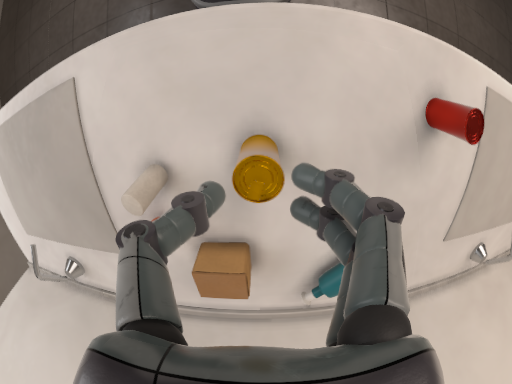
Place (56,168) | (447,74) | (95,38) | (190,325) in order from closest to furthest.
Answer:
(447,74)
(56,168)
(190,325)
(95,38)

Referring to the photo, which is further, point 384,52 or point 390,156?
point 390,156

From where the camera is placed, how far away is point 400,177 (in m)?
0.325

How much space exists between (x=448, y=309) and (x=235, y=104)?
875 mm

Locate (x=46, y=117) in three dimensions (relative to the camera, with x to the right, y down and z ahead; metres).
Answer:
(-0.452, -0.161, 0.267)

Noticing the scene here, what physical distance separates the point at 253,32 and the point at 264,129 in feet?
0.476

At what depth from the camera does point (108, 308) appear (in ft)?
1.677

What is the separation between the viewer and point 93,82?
25.1cm

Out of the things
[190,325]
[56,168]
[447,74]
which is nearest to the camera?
[447,74]

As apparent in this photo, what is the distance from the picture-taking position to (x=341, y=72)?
0.250 m

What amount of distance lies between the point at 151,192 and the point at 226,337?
0.447 m

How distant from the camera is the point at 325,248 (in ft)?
1.335

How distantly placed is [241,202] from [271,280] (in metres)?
0.223

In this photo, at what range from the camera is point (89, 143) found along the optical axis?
30.5cm

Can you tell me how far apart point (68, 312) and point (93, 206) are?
52.4cm

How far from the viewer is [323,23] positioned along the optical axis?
0.216 meters

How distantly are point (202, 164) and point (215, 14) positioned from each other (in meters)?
0.234

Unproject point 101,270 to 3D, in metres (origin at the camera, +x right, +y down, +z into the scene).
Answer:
(-0.478, 0.243, 0.492)

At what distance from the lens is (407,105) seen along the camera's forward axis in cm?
26.3

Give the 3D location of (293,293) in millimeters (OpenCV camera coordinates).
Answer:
(96, 259, 485)

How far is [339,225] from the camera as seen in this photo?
3.97 inches

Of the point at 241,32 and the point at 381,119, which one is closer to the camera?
the point at 241,32
